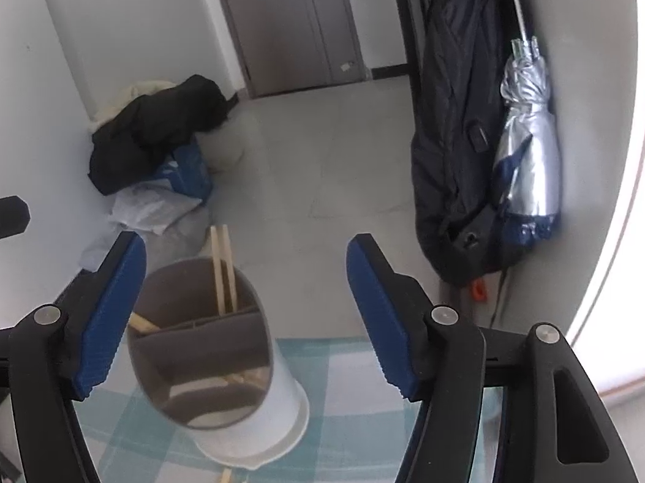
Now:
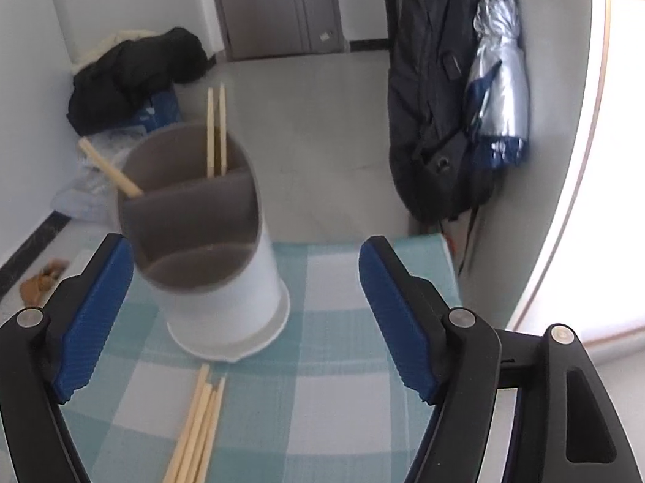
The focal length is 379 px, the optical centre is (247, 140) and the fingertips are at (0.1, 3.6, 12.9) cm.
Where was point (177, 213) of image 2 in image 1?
[191, 347]
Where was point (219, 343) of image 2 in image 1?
[239, 455]
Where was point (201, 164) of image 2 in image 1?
[212, 299]
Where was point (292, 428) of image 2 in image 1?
out of view
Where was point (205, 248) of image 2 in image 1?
[220, 379]
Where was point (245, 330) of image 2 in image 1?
[264, 443]
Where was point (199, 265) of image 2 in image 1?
[214, 400]
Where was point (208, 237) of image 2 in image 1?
[223, 369]
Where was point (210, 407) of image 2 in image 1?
out of view
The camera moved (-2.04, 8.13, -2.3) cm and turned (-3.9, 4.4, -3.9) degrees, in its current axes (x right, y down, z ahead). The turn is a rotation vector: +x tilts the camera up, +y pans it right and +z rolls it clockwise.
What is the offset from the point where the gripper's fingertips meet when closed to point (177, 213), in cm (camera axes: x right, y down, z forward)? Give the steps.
Match in image 1: (191, 347)
Lens distortion: too large to triangulate
Depth: about 28.7 cm
Right of the camera: about -5.4 cm
Down from the camera: about 5.7 cm
From the fingertips = (right, down, depth) - fingertips = (-5.4, 5.7, 28.7) - (0.1, 3.6, 12.9) = (-5.5, 2.1, 15.8) cm
Between the fingers? no
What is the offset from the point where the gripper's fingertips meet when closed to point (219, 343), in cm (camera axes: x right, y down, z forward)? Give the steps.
Match in image 1: (239, 455)
Lens distortion: too large to triangulate
Depth: about 27.2 cm
Right of the camera: about -2.2 cm
Down from the camera: about 16.2 cm
From the fingertips = (right, down, depth) - fingertips = (-2.2, 16.2, 27.2) - (0.1, 3.6, 12.9) = (-2.3, 12.6, 14.3) cm
Between the fingers? no
